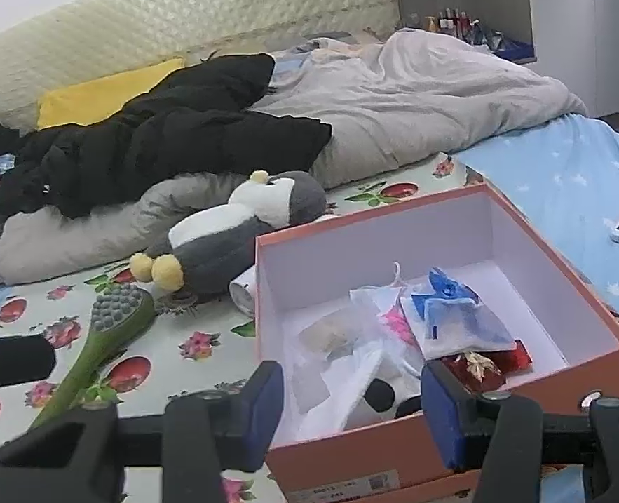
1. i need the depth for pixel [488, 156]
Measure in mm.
Pixel [488, 156] sits about 956 mm away.
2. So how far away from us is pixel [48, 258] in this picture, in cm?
I'd estimate 93.0 cm.
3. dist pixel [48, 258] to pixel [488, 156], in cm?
Around 88.1 cm, point to point.
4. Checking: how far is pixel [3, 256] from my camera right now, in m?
It's roughly 0.953 m from the lens.
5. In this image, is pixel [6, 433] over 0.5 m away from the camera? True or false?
true
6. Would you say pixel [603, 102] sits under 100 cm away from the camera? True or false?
false
